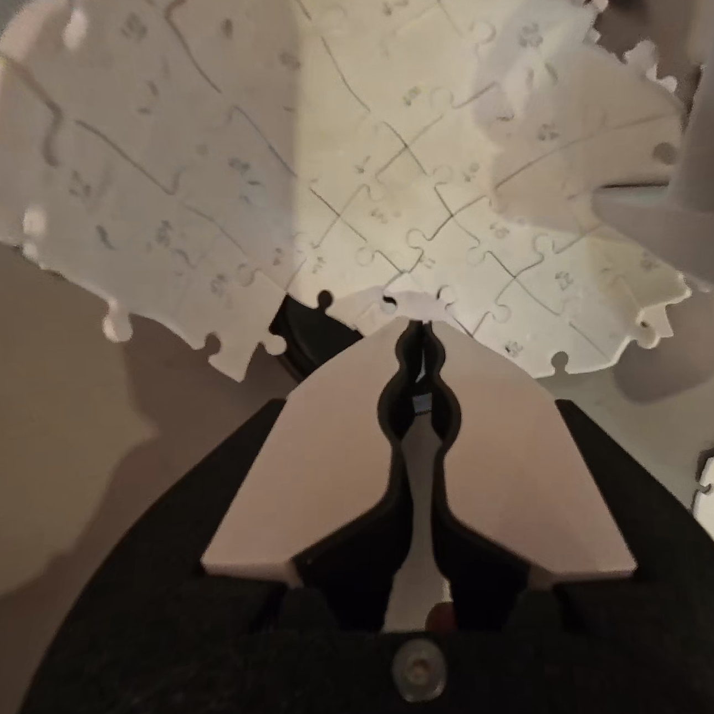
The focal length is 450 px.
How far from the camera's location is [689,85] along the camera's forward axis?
14.5cm

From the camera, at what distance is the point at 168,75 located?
2.92 inches

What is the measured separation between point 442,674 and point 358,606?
124 mm

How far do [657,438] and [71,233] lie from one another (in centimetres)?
19.2

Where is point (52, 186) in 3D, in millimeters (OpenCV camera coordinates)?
(-39, -23, 67)

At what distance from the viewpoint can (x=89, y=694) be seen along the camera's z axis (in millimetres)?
55

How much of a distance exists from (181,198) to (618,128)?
0.096 metres

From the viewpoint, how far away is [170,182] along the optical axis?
3.36 inches

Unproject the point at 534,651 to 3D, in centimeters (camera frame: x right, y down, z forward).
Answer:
(2.1, 3.4, 4.8)

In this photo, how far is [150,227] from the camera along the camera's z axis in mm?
86

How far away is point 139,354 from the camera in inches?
5.90

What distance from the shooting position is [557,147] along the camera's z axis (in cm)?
10.8

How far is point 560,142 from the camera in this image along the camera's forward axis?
0.351 ft

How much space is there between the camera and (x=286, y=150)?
0.107m

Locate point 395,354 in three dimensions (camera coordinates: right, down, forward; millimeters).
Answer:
(11, -1, 108)
